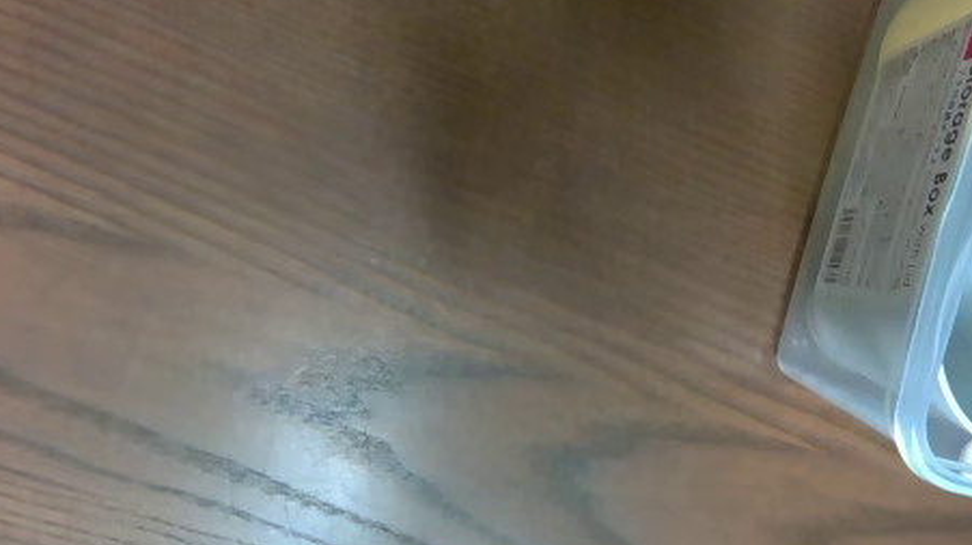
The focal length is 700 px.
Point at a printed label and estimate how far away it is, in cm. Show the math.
Location: (904, 171)
Edges: (867, 289), (947, 28)
Apparent size = √((947 - 867)² + (289 - 28)²) = 273 px
Actual size ≈ 7.6 cm
Distance = focal length × actual size / apparent size = 700 × 7.6 / 273 = 19.5 cm
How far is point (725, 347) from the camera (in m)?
0.270
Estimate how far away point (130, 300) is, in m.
0.245
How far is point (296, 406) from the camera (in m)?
0.258
